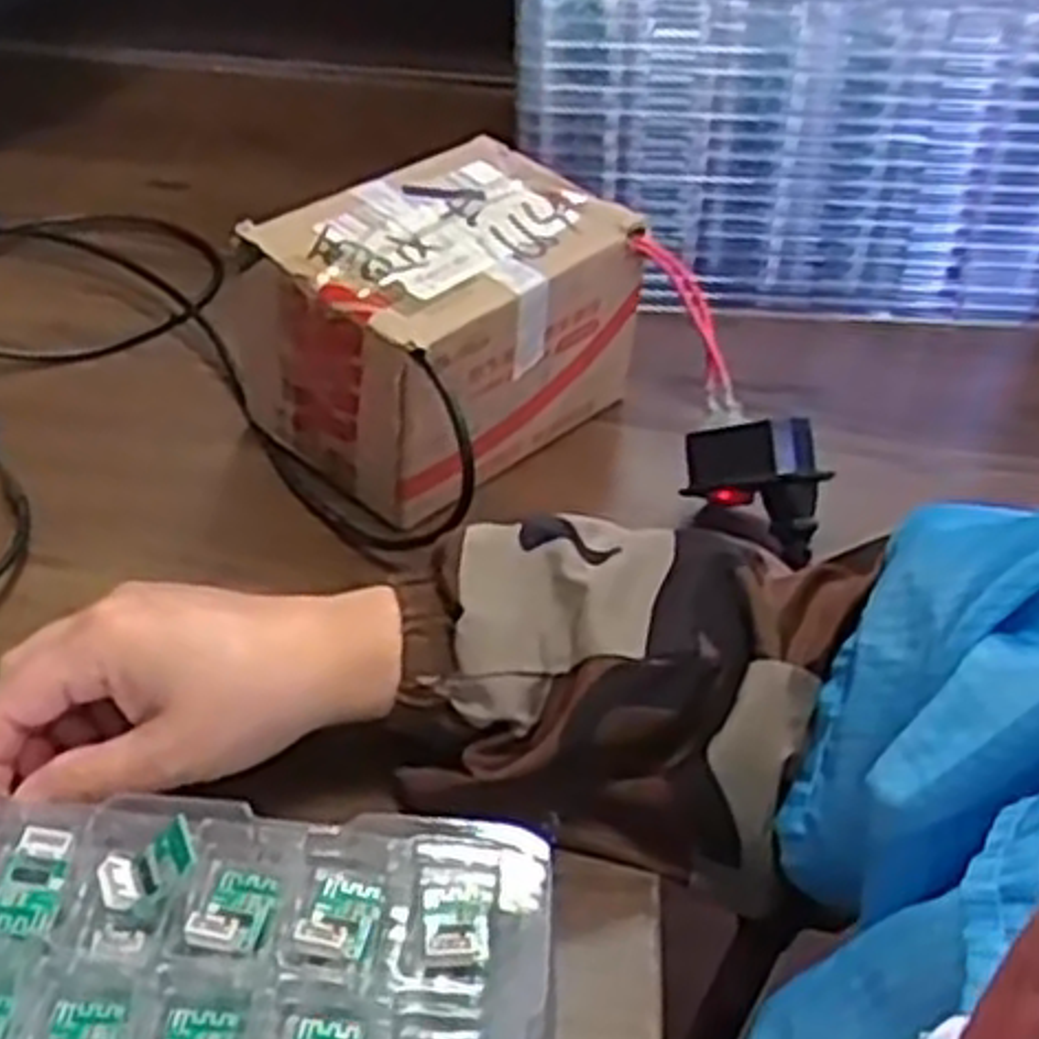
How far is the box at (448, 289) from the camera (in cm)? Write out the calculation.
Edge pixels: (237, 368), (641, 219)
True size ≈ 18.9 cm
Size in the image = √((641 - 237)² + (368 - 219)²) = 431 px
Focal length ≈ 1320 px
Distance from the camera = focal length · true size / size in the image = 1320 · 18.9 / 431 = 57.9 cm
